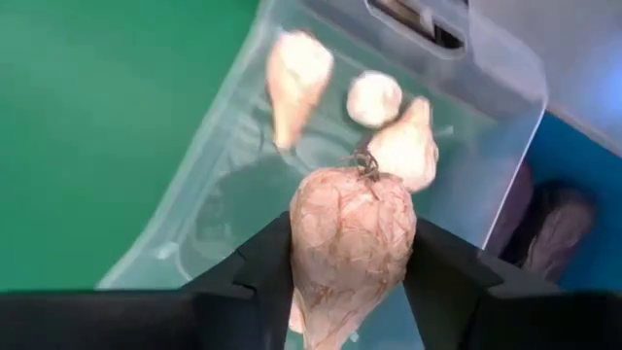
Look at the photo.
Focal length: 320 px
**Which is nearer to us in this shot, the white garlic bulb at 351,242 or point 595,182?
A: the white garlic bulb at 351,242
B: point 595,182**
A

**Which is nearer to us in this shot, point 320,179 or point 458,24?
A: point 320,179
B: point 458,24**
A

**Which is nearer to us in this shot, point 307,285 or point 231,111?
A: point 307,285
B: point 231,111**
A

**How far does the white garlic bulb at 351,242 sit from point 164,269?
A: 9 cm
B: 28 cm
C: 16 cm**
C

